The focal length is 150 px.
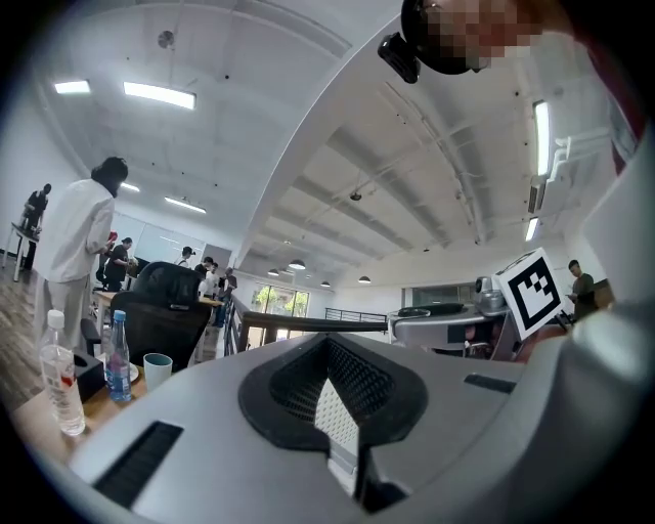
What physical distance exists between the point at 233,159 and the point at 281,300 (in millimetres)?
5582

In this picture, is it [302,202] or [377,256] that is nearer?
[302,202]

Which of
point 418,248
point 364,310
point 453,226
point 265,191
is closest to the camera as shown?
point 265,191

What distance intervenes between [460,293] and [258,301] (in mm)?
8099

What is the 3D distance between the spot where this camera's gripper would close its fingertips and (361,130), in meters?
2.813

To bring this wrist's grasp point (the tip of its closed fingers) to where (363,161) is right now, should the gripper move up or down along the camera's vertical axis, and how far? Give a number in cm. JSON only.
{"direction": "up", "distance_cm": 186.0}

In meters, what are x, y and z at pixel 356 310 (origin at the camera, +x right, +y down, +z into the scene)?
(1.343, 2.324, 6.786)

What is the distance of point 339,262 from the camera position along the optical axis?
7.499m

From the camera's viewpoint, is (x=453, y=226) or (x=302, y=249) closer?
(x=453, y=226)

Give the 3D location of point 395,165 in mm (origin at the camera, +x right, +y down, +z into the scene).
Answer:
(1202, -1665, 2349)

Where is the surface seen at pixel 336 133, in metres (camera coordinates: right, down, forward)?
(0.144, -2.011, 2.061)

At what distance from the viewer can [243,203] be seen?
422.9 centimetres

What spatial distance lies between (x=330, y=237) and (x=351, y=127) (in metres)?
3.784

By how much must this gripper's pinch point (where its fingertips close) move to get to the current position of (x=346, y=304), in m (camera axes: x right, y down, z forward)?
(0.912, 2.091, 7.088)

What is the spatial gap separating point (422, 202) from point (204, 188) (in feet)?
19.272

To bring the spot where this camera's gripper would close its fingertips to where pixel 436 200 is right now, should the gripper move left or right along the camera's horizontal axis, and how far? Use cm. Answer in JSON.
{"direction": "right", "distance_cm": 255.6}

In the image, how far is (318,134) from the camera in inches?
33.96

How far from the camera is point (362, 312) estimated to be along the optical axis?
654.5 centimetres

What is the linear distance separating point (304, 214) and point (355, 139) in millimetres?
2843

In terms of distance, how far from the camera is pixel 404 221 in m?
4.320

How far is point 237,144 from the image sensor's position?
2.337 m

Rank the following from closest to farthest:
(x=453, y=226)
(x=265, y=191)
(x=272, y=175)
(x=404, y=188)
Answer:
(x=272, y=175) < (x=265, y=191) < (x=404, y=188) < (x=453, y=226)

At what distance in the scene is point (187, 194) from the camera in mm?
3762

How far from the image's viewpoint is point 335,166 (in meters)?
2.837

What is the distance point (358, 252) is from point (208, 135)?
602.8cm

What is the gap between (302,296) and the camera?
6.957m

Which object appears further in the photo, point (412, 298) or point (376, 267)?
point (376, 267)
